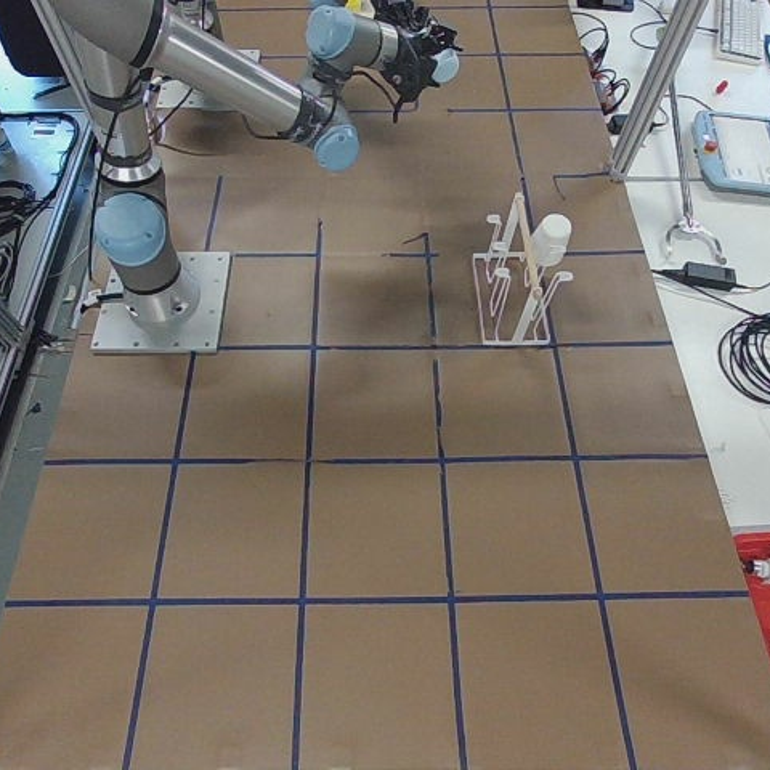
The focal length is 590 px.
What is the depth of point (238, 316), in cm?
122.2
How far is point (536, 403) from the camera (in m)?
1.117
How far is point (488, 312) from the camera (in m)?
1.206
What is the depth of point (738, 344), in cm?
125.7
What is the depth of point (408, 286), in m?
1.258
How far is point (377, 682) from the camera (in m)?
0.887
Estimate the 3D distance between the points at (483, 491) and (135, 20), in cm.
86.1
